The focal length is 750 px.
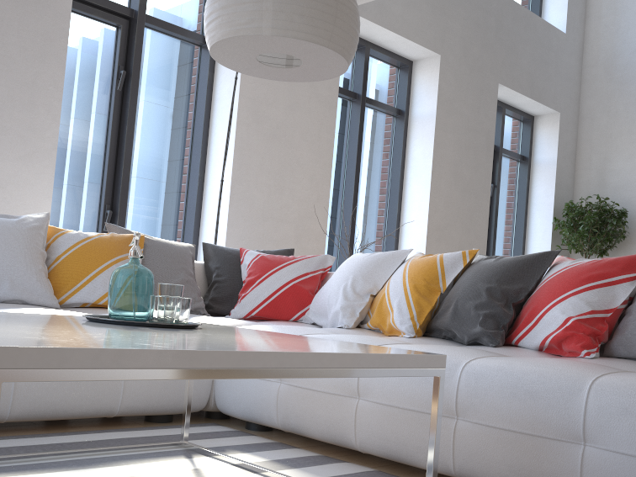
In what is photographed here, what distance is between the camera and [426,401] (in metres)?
2.30

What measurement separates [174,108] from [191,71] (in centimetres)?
34

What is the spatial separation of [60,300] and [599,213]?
21.2 ft

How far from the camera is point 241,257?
4.12 m

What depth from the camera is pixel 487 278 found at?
2.98 m

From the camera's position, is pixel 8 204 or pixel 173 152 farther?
pixel 173 152

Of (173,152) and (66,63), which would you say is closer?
(66,63)

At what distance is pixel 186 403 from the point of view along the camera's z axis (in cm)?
257

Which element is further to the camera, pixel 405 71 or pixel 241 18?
pixel 405 71

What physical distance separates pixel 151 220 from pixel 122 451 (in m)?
3.30

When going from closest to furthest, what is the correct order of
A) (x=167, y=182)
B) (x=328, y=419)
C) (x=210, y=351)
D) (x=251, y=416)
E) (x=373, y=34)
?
1. (x=210, y=351)
2. (x=328, y=419)
3. (x=251, y=416)
4. (x=167, y=182)
5. (x=373, y=34)

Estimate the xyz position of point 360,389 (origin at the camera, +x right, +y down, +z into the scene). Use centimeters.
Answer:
(14, 52, 252)

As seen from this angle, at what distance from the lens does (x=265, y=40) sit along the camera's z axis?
270 cm

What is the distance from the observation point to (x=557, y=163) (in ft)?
28.5

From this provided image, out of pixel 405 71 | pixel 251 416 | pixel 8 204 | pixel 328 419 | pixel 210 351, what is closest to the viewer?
pixel 210 351

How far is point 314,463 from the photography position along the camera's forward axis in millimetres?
2464

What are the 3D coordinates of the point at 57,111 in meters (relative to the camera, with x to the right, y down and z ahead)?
(-1.57, -0.77, 4.59)

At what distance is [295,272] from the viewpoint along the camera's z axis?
154 inches

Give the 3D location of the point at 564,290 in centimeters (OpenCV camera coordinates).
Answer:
(91, 19, 272)

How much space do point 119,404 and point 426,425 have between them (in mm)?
1219

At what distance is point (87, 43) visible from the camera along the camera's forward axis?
17.1ft

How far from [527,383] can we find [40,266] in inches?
86.0

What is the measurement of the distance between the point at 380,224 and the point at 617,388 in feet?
17.7
